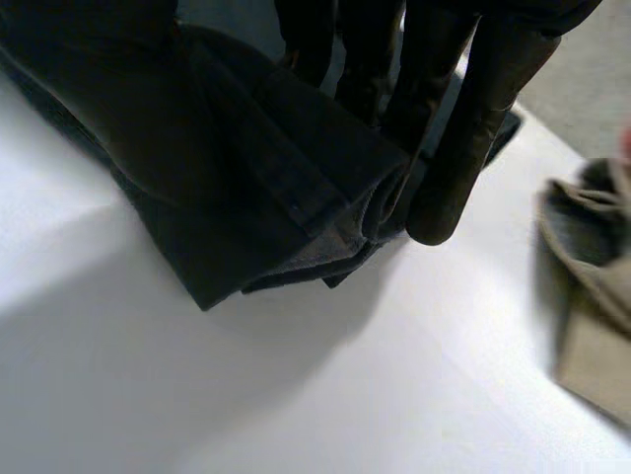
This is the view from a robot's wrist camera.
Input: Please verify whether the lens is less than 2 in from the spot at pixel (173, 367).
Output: No.
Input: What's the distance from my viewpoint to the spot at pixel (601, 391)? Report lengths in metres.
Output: 0.181 m.
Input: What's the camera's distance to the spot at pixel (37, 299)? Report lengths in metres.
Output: 0.103 m.
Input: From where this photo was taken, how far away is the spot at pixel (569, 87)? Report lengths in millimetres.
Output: 543 mm.
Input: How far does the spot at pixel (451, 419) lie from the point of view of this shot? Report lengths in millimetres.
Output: 146 mm.
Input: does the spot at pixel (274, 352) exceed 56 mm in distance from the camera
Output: Yes.
